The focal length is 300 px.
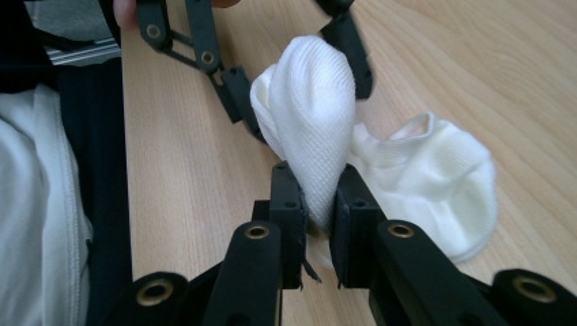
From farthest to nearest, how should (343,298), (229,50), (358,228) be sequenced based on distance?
(229,50) → (343,298) → (358,228)

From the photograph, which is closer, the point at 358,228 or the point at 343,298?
the point at 358,228

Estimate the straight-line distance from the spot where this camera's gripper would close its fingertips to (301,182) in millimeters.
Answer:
22

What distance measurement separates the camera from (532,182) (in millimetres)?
173

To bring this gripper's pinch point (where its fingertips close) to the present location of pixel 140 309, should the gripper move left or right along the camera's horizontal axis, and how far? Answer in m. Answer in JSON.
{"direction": "left", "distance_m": 0.034}

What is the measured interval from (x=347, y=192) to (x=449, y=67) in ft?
0.622

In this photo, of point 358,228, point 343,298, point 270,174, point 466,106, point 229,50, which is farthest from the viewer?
point 229,50

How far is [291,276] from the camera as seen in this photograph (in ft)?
0.256

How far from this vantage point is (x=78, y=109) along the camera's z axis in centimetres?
25.7

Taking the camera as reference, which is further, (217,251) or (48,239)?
(48,239)

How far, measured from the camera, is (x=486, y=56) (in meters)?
0.224

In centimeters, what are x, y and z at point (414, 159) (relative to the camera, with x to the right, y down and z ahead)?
(6.9, -0.2, 16.1)

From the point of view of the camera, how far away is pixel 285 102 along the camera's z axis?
89 millimetres

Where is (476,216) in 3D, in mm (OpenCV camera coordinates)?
(97, 28, 150)

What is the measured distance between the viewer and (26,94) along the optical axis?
0.840 ft

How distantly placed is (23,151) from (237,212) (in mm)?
167

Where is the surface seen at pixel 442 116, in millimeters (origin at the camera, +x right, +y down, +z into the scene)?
(104, -31, 199)

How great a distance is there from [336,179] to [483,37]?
0.751 feet

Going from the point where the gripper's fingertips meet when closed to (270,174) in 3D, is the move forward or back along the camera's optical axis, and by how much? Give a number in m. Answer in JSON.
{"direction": "forward", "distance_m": 0.068}

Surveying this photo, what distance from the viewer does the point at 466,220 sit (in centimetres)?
15.2

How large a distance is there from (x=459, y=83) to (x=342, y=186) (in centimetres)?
17.7

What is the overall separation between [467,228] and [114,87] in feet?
0.960

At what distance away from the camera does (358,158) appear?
168 millimetres

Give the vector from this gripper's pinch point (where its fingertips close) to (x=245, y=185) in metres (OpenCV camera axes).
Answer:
(-0.034, 0.007, 0.065)

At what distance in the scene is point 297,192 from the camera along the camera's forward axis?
3.37 inches

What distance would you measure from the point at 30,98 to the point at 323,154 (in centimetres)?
29.2

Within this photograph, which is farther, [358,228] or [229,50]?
[229,50]
